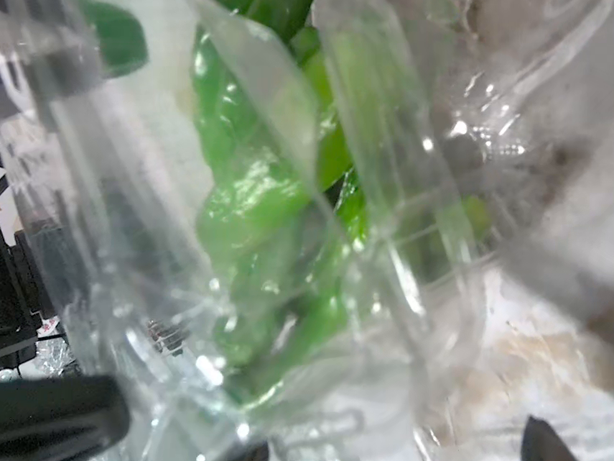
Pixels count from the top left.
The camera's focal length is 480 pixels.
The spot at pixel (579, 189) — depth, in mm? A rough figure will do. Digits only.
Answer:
88
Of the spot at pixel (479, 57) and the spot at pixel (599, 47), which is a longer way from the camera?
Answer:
spot at pixel (479, 57)
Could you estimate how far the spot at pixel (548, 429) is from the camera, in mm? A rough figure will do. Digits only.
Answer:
86
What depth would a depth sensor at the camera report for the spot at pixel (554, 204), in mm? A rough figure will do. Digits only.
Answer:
94
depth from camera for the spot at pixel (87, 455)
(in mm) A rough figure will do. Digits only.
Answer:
85
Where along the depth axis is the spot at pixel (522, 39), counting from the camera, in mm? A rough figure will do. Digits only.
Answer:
88
